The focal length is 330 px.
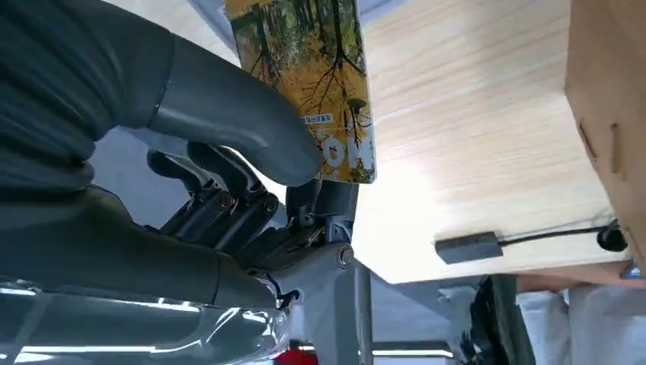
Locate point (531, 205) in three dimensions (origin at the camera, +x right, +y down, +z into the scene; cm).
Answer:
(20.4, 2.0, 32.2)

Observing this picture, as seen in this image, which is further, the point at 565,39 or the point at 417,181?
the point at 417,181

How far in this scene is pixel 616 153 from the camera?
0.466 ft

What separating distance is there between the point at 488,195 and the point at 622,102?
0.640 ft

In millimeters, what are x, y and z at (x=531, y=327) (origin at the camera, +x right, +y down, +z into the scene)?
(488, 335, 767)

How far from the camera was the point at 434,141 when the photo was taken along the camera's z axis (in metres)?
0.25

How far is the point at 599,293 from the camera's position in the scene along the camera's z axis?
714 mm

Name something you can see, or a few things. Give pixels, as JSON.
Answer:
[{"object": "card", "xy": [320, 84]}]

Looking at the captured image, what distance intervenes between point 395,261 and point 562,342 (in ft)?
1.83

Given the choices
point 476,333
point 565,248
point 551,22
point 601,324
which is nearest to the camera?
point 551,22

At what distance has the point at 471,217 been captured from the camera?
1.148 feet

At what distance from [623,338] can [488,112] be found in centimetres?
73.8

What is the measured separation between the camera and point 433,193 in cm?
31.5

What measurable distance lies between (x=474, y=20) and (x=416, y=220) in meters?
0.23

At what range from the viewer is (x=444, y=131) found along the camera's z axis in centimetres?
24.0

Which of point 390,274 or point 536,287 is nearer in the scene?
point 390,274

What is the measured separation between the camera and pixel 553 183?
28.8 centimetres

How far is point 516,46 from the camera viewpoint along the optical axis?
0.18 metres
